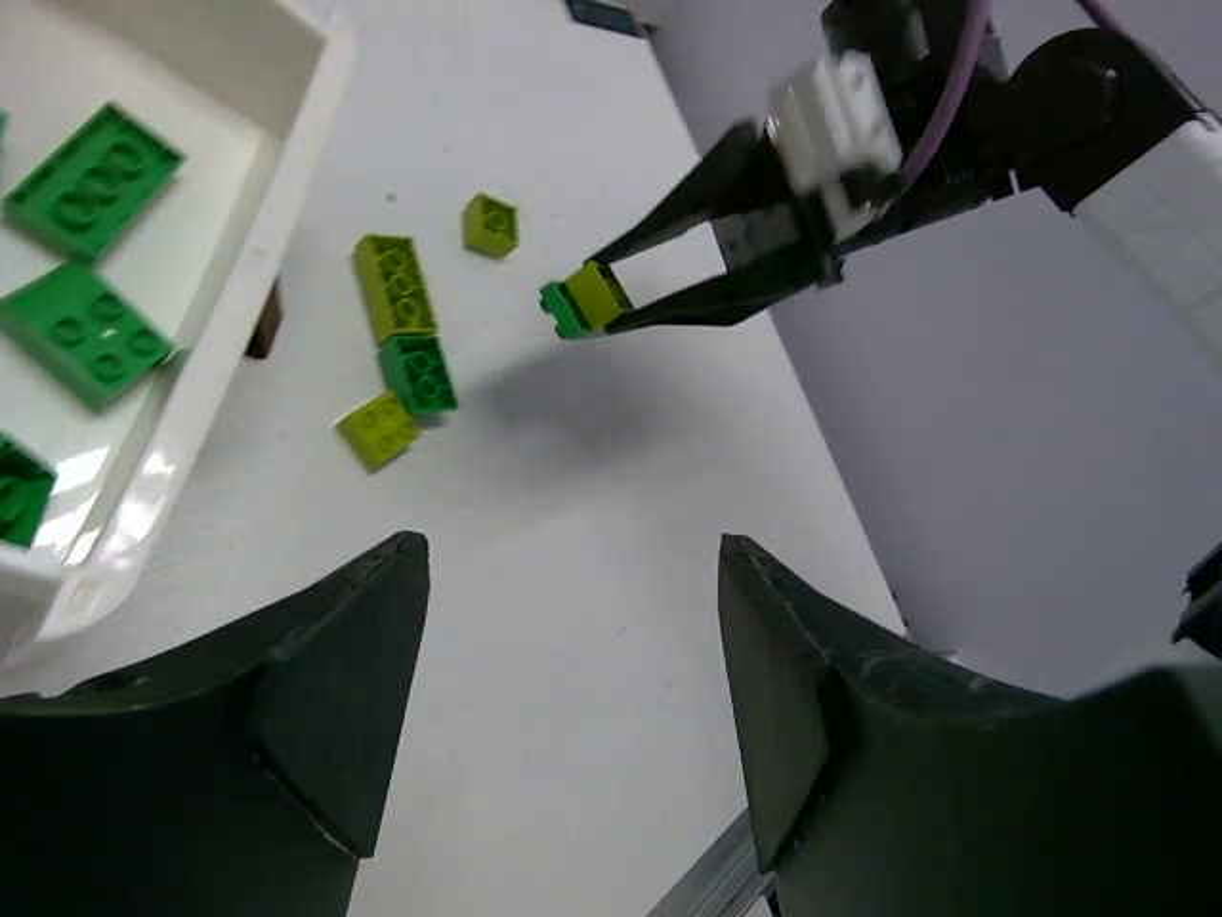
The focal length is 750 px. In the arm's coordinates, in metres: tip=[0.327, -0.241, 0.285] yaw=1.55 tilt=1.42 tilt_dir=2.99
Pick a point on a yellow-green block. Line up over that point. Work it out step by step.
Yellow-green block: at (379, 430)
Where the gripper would land: (191, 713)
Gap right in the picture ≈ 0.053 m
Gap up in the picture ≈ 0.154 m
Picture right, in the arm's axes = (cos(yaw), sin(yaw)) = (cos(1.55), sin(1.55)) = (0.021, 1.000)
Picture up, in the arm's axes = (-sin(yaw), cos(yaw)) = (-1.000, 0.021)
Move = gap right × picture right + gap up × picture up = 0.053 × (0.021, 1.000) + 0.154 × (-1.000, 0.021) = (-0.153, 0.056) m
Target = tip + move = (0.327, -0.241) + (-0.153, 0.056) = (0.174, -0.185) m
Distance to move = √((-0.153)² + 0.056²) = 0.163 m
Lined up already (within 0.02 m)? 0.163 ≥ 0.02, so no
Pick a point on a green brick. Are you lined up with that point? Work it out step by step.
Green brick: at (413, 371)
Where the gripper would land: (191, 713)
Gap right in the picture ≈ 0.066 m
Gap up in the picture ≈ 0.198 m
Picture right, in the arm's axes = (cos(yaw), sin(yaw)) = (cos(1.55), sin(1.55)) = (0.021, 1.000)
Picture up, in the arm's axes = (-sin(yaw), cos(yaw)) = (-1.000, 0.021)
Move = gap right × picture right + gap up × picture up = 0.066 × (0.021, 1.000) + 0.198 × (-1.000, 0.021) = (-0.197, 0.070) m
Target = tip + move = (0.327, -0.241) + (-0.197, 0.070) = (0.130, -0.171) m
Distance to move = √((-0.197)² + 0.070²) = 0.209 m
Lined up (within 0.02 m)? 0.209 ≥ 0.02, so no
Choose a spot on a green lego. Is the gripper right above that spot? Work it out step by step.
Green lego: at (83, 199)
Where the gripper would land: (191, 713)
Gap right in the picture ≈ -0.104 m
Gap up in the picture ≈ 0.159 m
Picture right, in the arm's axes = (cos(yaw), sin(yaw)) = (cos(1.55), sin(1.55)) = (0.021, 1.000)
Picture up, in the arm's axes = (-sin(yaw), cos(yaw)) = (-1.000, 0.021)
Move = gap right × picture right + gap up × picture up = -0.104 × (0.021, 1.000) + 0.159 × (-1.000, 0.021) = (-0.161, -0.101) m
Target = tip + move = (0.327, -0.241) + (-0.161, -0.101) = (0.166, -0.342) m
Distance to move = √((-0.161)² + (-0.101)²) = 0.190 m
Lined up (within 0.02 m)? 0.190 ≥ 0.02, so no
